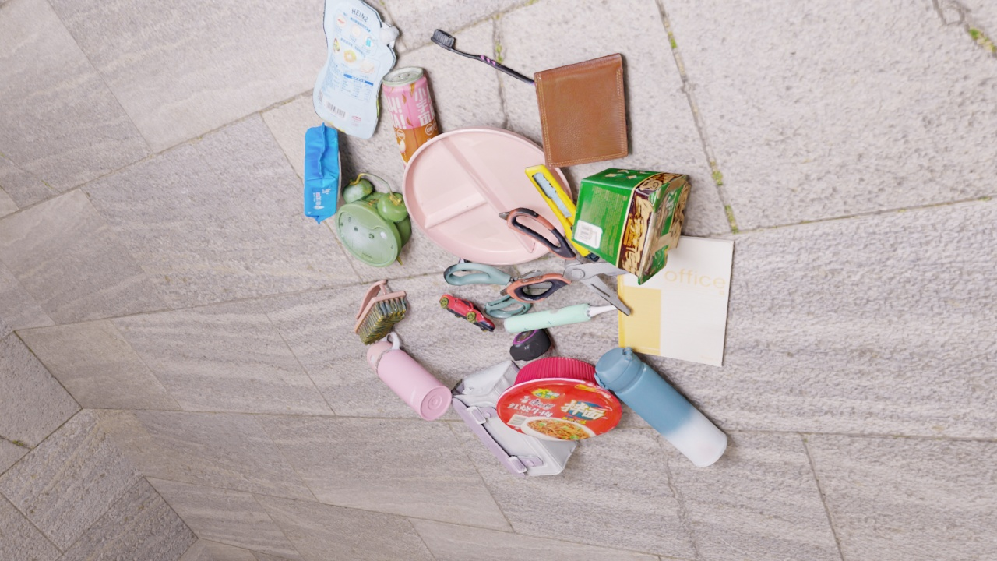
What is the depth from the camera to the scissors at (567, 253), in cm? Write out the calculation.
Edges: (500, 218), (622, 300)
Physical size across the line of sight ≈ 19.7 cm
Size in pixels = √((622 − 500)² + (300 − 218)²) = 147 px
Focal length ≈ 710 px
Distance = focal length × physical size ÷ size in pixels = 710 × 19.7 ÷ 147 = 95.1 cm
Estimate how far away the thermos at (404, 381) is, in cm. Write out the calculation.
Edges: (375, 342), (443, 414)
Physical size across the line of sight ≈ 17.4 cm
Size in pixels = √((443 − 375)² + (414 − 342)²) = 99 px
Distance = focal length × physical size ÷ size in pixels = 710 × 17.4 ÷ 99 = 124.8 cm
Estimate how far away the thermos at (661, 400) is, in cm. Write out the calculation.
Edges: (603, 355), (718, 460)
Physical size across the line of sight ≈ 22.4 cm
Size in pixels = √((718 − 603)² + (460 − 355)²) = 156 px
Distance = focal length × physical size ÷ size in pixels = 710 × 22.4 ÷ 156 = 101.9 cm
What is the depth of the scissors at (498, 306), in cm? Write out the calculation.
Edges: (458, 263), (524, 313)
Physical size across the line of sight ≈ 12.2 cm
Size in pixels = √((524 − 458)² + (313 − 263)²) = 83 px
Distance = focal length × physical size ÷ size in pixels = 710 × 12.2 ÷ 83 = 104.4 cm
